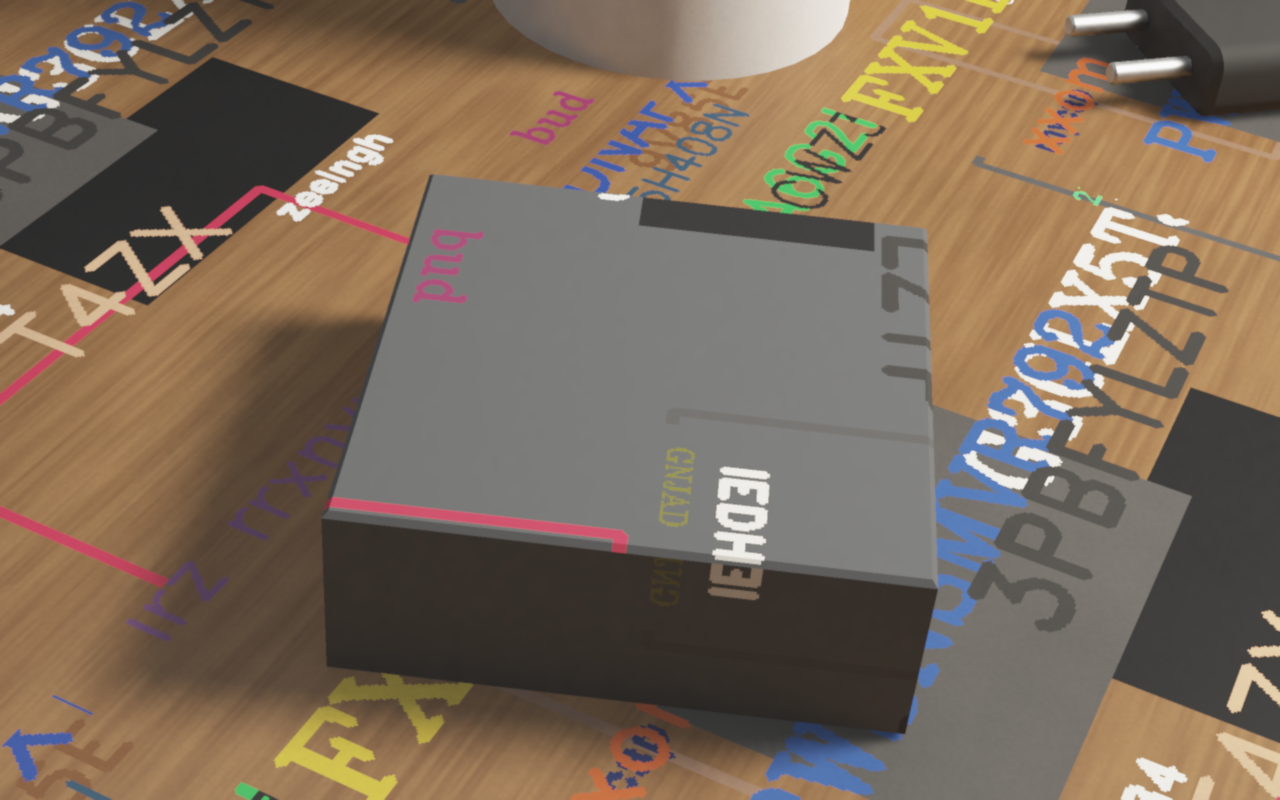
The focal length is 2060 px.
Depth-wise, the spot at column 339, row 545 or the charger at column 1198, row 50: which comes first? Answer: the spot at column 339, row 545
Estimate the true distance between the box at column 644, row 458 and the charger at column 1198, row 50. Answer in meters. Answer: 0.186 m
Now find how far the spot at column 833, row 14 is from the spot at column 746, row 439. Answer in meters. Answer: 0.165 m
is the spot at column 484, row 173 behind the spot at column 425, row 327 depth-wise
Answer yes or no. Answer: yes
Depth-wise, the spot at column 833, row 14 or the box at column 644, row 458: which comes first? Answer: the box at column 644, row 458
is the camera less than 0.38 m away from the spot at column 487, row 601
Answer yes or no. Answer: yes
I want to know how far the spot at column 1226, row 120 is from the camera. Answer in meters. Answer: 0.407 m
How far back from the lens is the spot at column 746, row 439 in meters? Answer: 0.276 m
